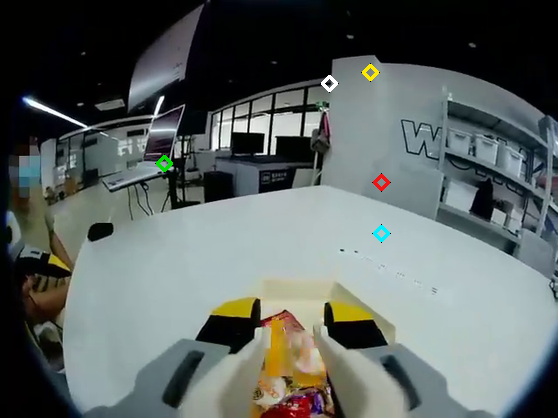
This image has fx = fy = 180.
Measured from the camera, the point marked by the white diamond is 278 centimetres away.
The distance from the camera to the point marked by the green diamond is 54 centimetres.
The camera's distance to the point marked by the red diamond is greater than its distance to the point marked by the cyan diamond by 49 centimetres.
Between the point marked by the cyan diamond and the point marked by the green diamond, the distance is 79 centimetres.
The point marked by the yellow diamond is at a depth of 179 centimetres.
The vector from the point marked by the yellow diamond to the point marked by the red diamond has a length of 208 centimetres.
